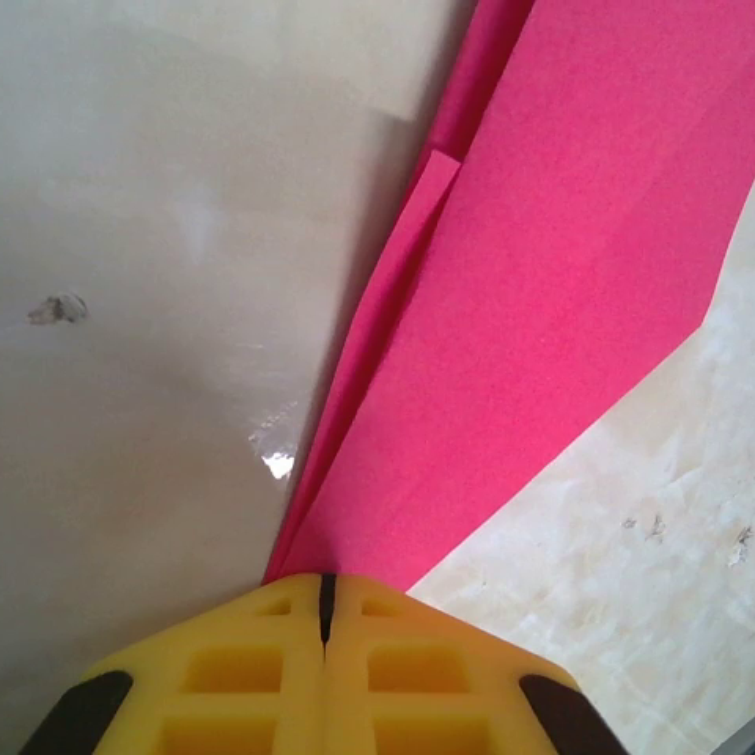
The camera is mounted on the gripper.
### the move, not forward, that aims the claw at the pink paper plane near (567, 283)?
Right by 4.1 cm, then up by 4.1 cm.

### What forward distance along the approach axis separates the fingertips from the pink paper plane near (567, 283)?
~3.3 cm.

